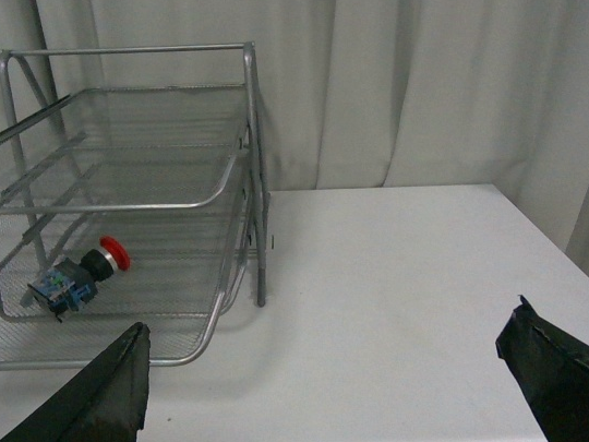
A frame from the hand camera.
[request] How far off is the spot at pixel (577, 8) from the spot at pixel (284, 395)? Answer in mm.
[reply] ~616 mm
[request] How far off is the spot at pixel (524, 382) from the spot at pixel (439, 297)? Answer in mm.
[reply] ~432 mm
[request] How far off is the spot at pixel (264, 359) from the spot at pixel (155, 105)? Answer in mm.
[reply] ~416 mm
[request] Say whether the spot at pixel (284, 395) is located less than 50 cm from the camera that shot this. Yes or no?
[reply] yes
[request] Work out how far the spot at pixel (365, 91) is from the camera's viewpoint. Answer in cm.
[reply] The camera is 63.7 cm from the spot at pixel (365, 91).
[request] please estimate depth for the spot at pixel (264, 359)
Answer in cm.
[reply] 42.6 cm or so.
